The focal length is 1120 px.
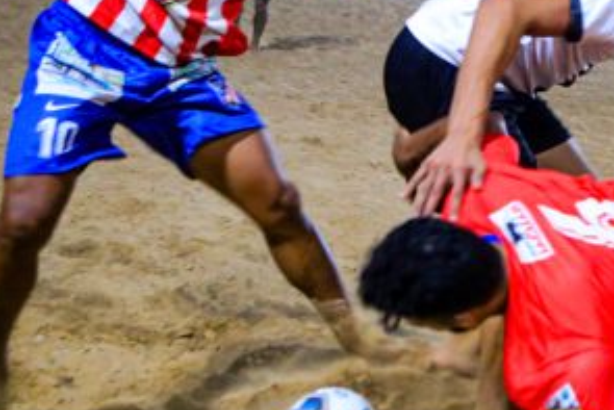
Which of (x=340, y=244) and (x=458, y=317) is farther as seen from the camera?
(x=340, y=244)

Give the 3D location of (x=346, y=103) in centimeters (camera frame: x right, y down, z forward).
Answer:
(34, -87, 954)

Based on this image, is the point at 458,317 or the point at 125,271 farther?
the point at 125,271

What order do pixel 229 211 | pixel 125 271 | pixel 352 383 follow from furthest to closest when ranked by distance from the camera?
pixel 229 211 → pixel 125 271 → pixel 352 383

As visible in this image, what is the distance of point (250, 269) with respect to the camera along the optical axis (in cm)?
525

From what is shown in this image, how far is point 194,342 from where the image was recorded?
4.45 metres

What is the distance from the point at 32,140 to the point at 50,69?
0.24 meters

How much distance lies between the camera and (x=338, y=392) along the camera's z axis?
11.8 ft

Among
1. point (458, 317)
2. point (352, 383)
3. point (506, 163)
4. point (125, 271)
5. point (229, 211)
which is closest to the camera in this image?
point (458, 317)

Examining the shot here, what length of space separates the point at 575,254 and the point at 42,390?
2.15 meters

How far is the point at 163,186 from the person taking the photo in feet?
21.4

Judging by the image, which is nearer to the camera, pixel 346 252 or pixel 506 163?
pixel 506 163

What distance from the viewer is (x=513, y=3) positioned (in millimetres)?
2989

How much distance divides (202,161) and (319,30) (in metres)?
11.2

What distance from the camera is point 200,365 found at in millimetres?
4256

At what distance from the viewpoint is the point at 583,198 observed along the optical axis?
9.25ft

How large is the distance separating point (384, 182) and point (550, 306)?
4536 millimetres

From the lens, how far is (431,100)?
3.82 m

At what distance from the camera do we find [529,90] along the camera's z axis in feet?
12.7

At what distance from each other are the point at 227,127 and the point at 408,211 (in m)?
2.88

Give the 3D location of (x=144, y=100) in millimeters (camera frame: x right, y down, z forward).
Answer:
(-501, -325, 3563)

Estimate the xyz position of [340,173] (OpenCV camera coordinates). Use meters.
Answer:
(0.21, -0.20, 7.05)

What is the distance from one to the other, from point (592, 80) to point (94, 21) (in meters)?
9.51
